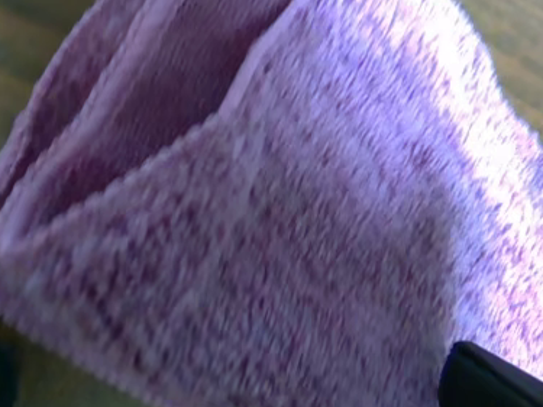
<question>Between the surface at (x=317, y=343) and the surface at (x=61, y=284), what's closest to the camera? Reply in plain English.</question>
<answer>The nearer one is the surface at (x=61, y=284).</answer>
<question>Pick the nearer of the surface at (x=60, y=36) and the surface at (x=122, y=199). Reply in plain English.</question>
<answer>The surface at (x=122, y=199) is closest.</answer>
<question>How distant is the surface at (x=122, y=199) from the surface at (x=31, y=44) in inches? Roughly is fine. Reply in plain English.</question>
<answer>2 inches</answer>
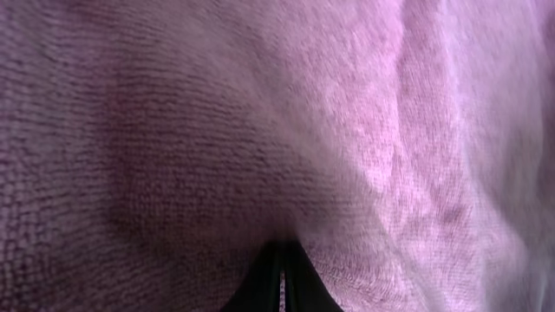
<question>Between the surface at (x=375, y=157) and the surface at (x=20, y=156), what's closest to the camera? Reply in plain English.</question>
<answer>The nearer one is the surface at (x=20, y=156).</answer>
<question>Pick the nearer of the surface at (x=169, y=56) and the surface at (x=362, y=228). Reply in plain English.</question>
<answer>The surface at (x=169, y=56) is closest.</answer>
<question>How distant is the surface at (x=20, y=156) from the surface at (x=362, y=228) in inches? Roughly is fine. Reply in plain English.</question>
<answer>4 inches</answer>
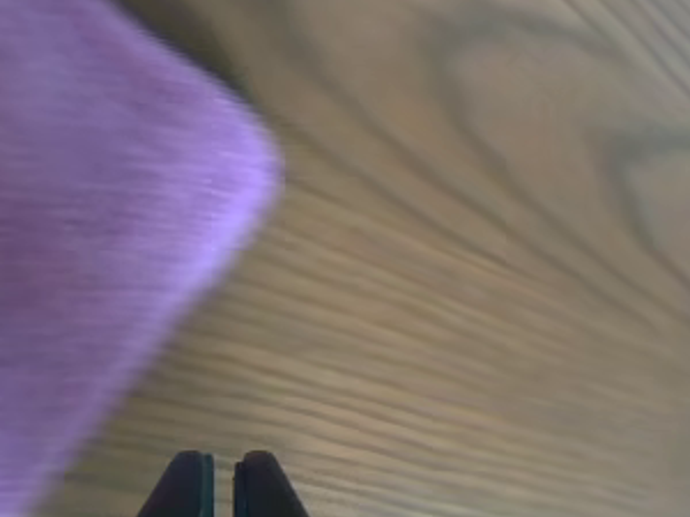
<question>Between the surface at (x=640, y=412) and the surface at (x=228, y=499), what's closest to the camera? Reply in plain English.</question>
<answer>The nearer one is the surface at (x=228, y=499).</answer>
<question>Pick the nearer of the surface at (x=491, y=373) and the surface at (x=123, y=237). Reply in plain English.</question>
<answer>The surface at (x=123, y=237) is closest.</answer>
<question>How distant is the surface at (x=491, y=373) from the surface at (x=640, y=412) in inches? Roughly is fine. Reply in plain English.</question>
<answer>4 inches</answer>
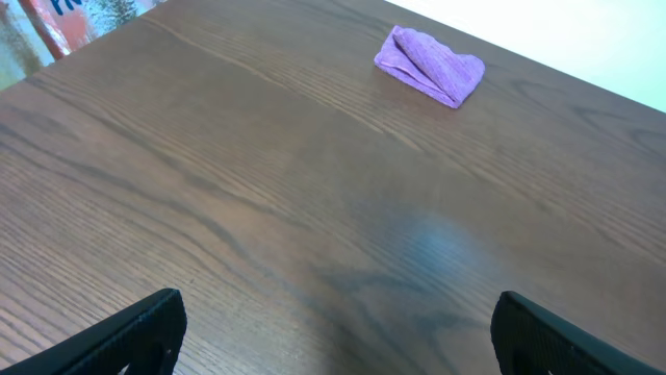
<question>Between the surface at (x=274, y=315) and the surface at (x=252, y=178), what's closest to the camera? Reply in plain English.</question>
<answer>The nearer one is the surface at (x=274, y=315).</answer>
<question>Pick the nearer of the surface at (x=400, y=139) and the surface at (x=147, y=228). Reply in plain English.</question>
<answer>The surface at (x=147, y=228) is closest.</answer>
<question>How distant is the surface at (x=147, y=228) from the surface at (x=380, y=122) in inches? Roughly is fine. Reply in plain English.</question>
<answer>13 inches</answer>
